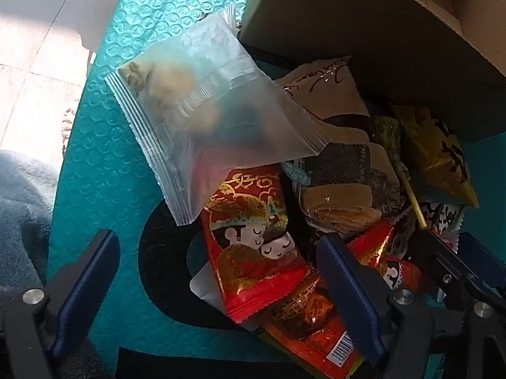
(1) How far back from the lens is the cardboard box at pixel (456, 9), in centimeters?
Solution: around 23.3 cm
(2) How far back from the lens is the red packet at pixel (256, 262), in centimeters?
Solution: around 13.1 cm
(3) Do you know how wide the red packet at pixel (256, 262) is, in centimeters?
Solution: around 3.7 cm
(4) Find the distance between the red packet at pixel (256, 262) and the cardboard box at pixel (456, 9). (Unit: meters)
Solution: around 0.339 m
